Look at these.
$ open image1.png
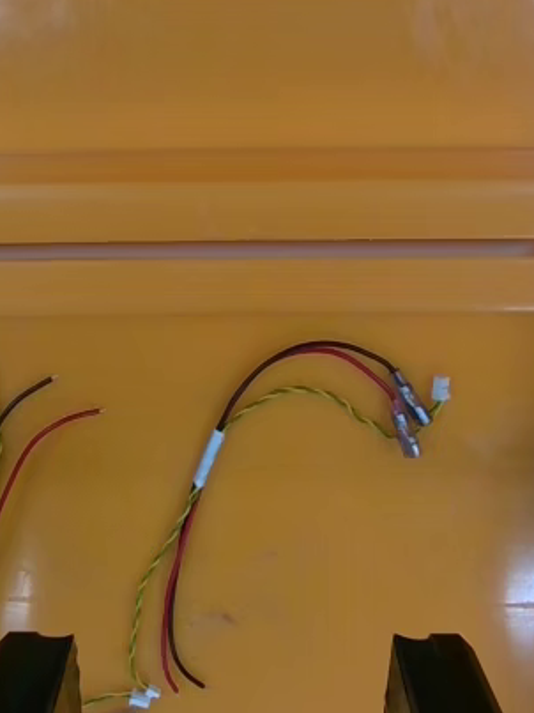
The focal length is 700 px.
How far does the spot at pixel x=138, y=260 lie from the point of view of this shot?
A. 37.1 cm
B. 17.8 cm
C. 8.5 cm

B.

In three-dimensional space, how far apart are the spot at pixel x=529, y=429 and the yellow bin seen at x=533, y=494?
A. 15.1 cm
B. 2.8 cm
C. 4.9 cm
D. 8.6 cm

B.

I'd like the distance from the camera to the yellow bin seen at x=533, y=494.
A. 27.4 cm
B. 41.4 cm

A.

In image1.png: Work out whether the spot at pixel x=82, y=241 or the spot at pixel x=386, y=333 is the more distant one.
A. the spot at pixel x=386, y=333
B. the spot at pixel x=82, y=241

A.

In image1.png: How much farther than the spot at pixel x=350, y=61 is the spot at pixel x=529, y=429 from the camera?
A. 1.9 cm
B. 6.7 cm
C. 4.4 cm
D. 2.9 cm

C.

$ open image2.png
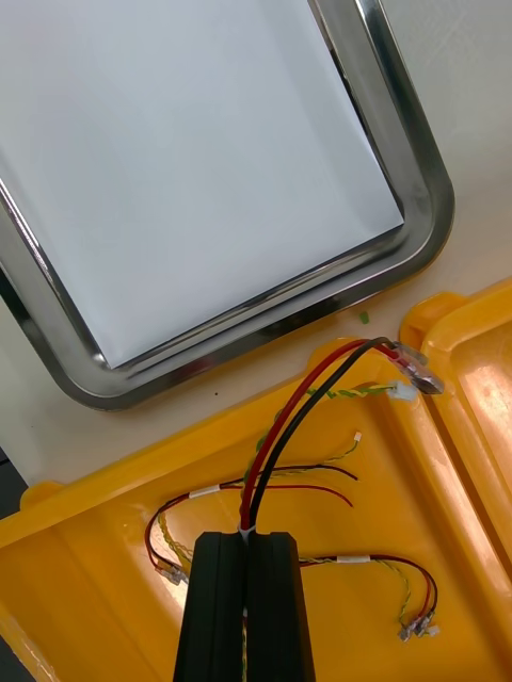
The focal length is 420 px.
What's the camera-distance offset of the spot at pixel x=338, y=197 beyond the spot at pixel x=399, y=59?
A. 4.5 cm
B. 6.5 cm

A.

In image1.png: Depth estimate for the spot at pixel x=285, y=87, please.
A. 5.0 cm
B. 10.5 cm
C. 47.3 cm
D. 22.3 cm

D.

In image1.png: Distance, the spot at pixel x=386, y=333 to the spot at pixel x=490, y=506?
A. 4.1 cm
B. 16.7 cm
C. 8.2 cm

C.

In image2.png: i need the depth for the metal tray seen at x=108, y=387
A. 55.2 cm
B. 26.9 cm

B.

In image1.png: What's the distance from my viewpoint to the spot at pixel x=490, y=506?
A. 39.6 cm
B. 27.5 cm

B.

